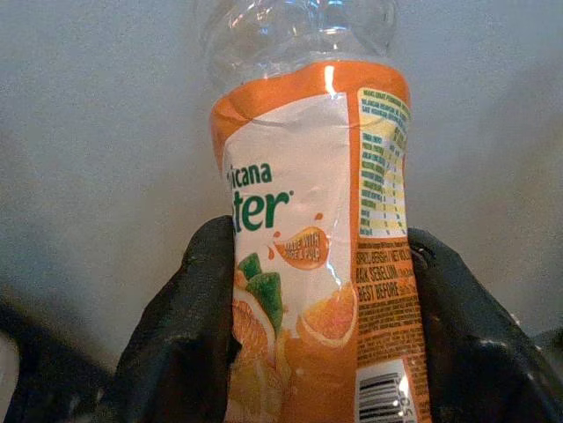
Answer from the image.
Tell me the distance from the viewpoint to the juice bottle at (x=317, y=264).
roughly 6.8 cm

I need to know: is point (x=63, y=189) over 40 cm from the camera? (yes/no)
no

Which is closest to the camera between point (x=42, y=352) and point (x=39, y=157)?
point (x=39, y=157)

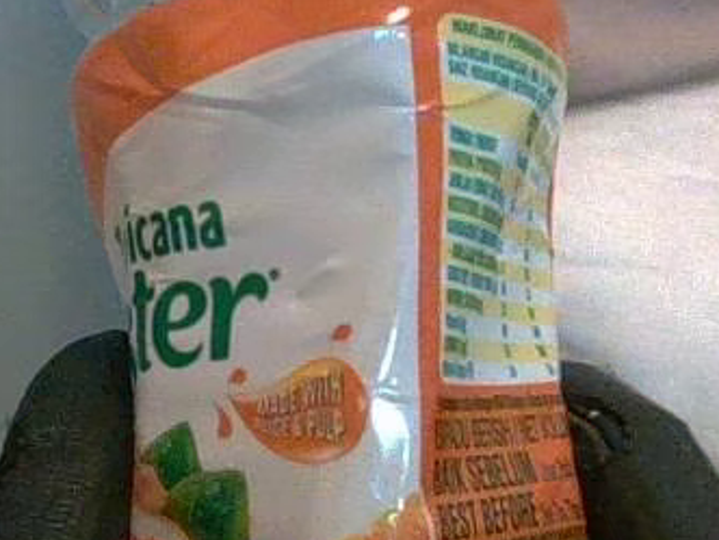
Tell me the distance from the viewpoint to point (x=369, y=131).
roughly 7.1 cm

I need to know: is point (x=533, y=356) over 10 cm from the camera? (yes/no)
no

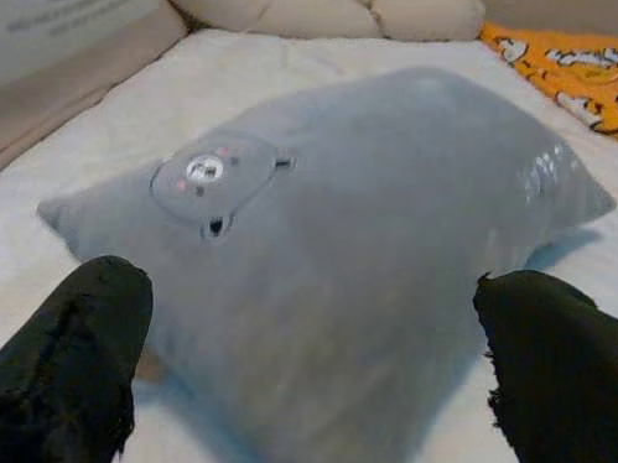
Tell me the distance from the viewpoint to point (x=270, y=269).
roughly 26.1 cm

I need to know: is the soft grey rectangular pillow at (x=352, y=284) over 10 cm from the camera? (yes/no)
yes

